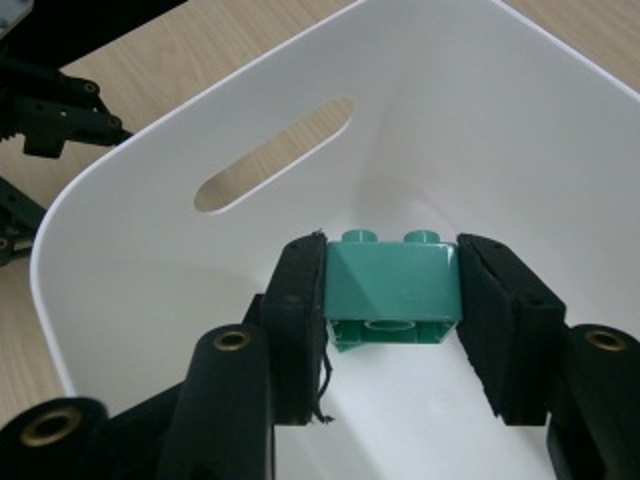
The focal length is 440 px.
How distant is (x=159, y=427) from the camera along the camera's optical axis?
0.07 metres

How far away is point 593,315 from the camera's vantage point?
0.23 metres

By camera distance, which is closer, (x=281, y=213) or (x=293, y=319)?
(x=293, y=319)

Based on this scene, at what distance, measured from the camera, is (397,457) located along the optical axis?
9.00 inches

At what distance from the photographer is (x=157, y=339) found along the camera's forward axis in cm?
18.4

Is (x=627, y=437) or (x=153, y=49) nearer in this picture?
(x=627, y=437)

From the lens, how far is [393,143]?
0.811 ft

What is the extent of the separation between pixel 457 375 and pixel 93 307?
0.18m

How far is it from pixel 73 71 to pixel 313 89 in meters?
0.30

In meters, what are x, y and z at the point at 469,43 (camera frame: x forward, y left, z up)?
(0.190, -0.067, 0.089)

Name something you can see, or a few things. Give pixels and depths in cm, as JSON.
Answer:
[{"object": "teal brick", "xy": [391, 279], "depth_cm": 9.7}]

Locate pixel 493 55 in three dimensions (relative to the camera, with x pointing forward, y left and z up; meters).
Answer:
(0.187, -0.077, 0.082)

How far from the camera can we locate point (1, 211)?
21.3 cm

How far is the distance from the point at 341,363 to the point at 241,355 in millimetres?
193

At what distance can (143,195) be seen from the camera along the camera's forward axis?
0.17 m

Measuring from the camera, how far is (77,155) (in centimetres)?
34.5

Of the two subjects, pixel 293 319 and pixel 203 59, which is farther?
pixel 203 59

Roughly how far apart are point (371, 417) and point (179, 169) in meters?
0.16
